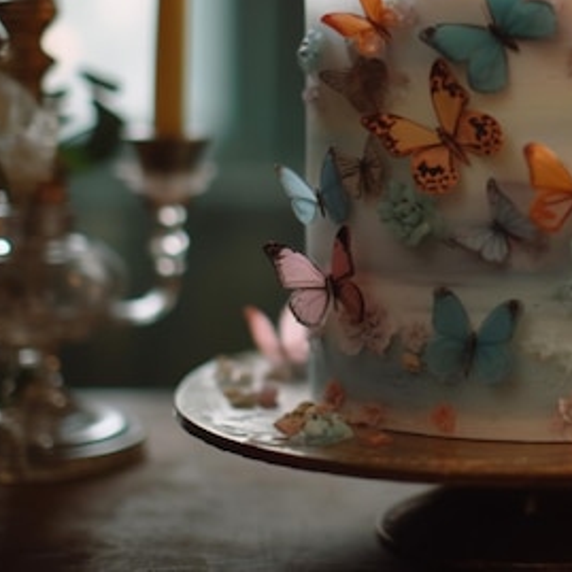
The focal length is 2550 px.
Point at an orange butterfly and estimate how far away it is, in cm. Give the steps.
Pixel: (441, 137)
Edge pixels: (388, 149), (490, 115)
Size in pixels = sqrt((490 - 388)**2 + (149 - 115)**2) = 108 px
Physical size ~ 3.7 cm
Depth = focal length * physical size / size in pixels = 2550 * 3.7 / 108 = 87.4 cm
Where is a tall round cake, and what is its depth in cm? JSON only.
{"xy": [541, 175], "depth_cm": 86.8}
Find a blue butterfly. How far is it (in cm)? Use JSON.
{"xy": [496, 32], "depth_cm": 87.4}
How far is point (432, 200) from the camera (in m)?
0.884
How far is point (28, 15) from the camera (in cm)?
102.9
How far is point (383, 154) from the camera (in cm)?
89.5
